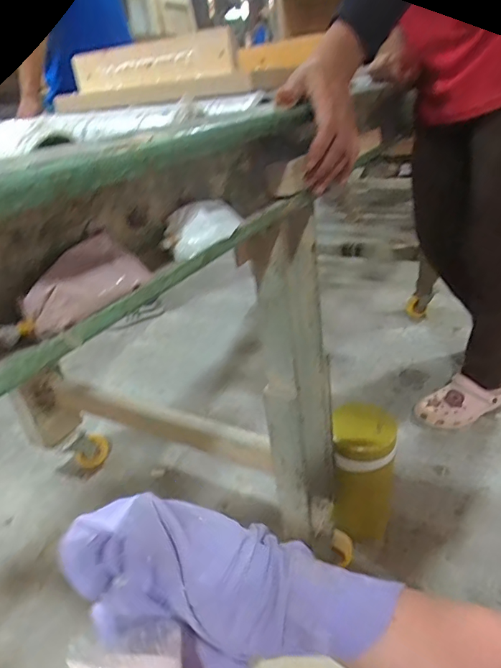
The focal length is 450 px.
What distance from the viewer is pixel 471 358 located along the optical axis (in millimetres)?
1109

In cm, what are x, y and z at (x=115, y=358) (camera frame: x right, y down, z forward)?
(-45.8, 8.2, 154.6)

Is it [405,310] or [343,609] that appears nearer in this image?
[343,609]

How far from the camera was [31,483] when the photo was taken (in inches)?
41.18

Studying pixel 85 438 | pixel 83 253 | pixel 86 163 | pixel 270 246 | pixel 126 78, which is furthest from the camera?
pixel 85 438

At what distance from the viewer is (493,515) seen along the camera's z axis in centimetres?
84.4

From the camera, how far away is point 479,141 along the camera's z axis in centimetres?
67.8

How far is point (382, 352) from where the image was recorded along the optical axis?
1341mm

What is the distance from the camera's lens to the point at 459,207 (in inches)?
36.83

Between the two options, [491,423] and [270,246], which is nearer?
[270,246]

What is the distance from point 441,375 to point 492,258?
15.06 inches

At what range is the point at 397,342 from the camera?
54.33 inches

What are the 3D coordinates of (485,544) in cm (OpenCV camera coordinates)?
(41.1, 36.9, 79.6)

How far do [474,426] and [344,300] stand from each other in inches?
28.99

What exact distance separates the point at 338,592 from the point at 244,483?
70.5 cm

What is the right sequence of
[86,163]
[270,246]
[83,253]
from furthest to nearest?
[270,246] → [83,253] → [86,163]

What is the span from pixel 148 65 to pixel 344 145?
1.275ft

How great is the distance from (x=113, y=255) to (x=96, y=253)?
1.1 centimetres

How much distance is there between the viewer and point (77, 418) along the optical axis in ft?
3.362

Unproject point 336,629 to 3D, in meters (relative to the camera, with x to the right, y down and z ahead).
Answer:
(0.057, 0.194, 0.298)

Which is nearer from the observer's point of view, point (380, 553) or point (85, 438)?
point (380, 553)

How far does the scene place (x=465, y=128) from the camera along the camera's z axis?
0.682m

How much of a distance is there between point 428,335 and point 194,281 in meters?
0.847
